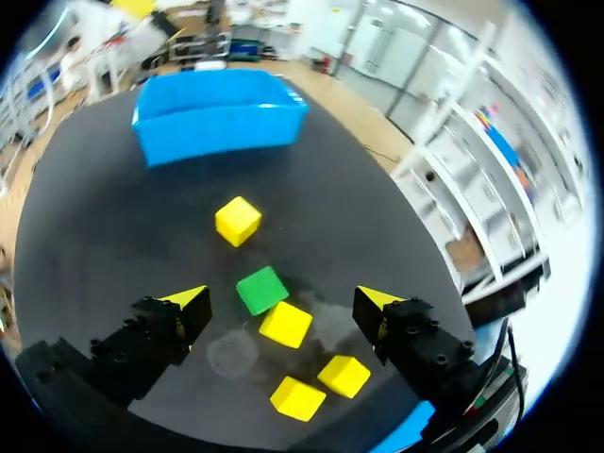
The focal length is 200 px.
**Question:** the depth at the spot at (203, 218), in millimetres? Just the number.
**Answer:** 192

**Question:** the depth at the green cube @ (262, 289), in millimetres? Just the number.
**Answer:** 145

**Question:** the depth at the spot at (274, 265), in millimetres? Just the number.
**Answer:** 188

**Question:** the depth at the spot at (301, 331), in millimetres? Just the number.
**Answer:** 134

